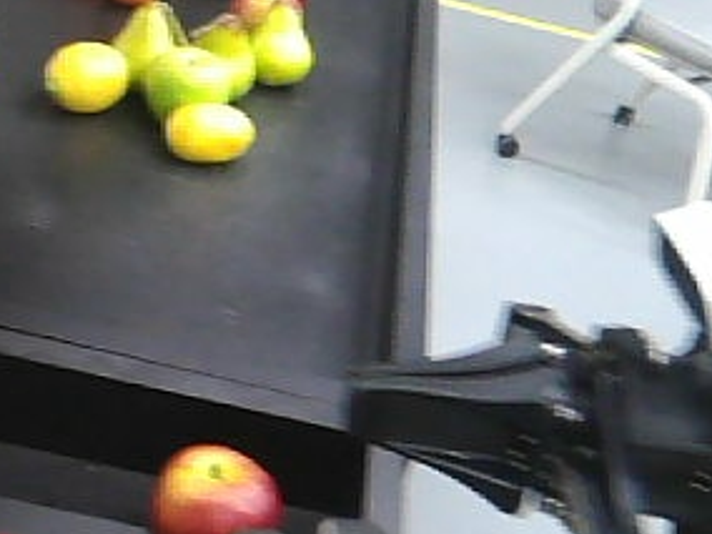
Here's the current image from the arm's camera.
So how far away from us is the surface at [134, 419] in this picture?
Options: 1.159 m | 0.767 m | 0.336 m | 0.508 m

0.767 m

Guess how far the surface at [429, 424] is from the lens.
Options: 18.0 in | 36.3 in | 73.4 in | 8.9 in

18.0 in

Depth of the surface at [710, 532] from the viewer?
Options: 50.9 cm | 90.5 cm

50.9 cm

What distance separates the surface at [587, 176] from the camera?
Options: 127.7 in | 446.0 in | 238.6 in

127.7 in

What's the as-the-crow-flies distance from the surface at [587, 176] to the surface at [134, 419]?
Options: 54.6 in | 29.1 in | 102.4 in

102.4 in

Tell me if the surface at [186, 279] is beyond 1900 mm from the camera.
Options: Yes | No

No

